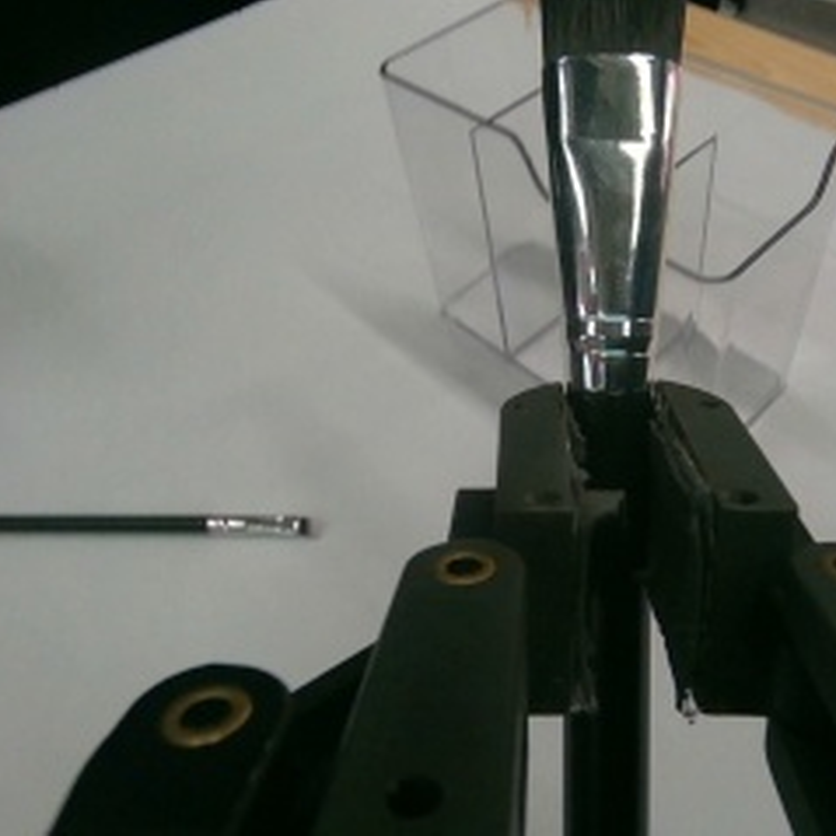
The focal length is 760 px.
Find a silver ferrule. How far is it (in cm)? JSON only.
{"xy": [606, 92], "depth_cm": 8.9}
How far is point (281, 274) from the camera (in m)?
0.327
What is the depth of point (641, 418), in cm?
9.8
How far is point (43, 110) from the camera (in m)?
0.431
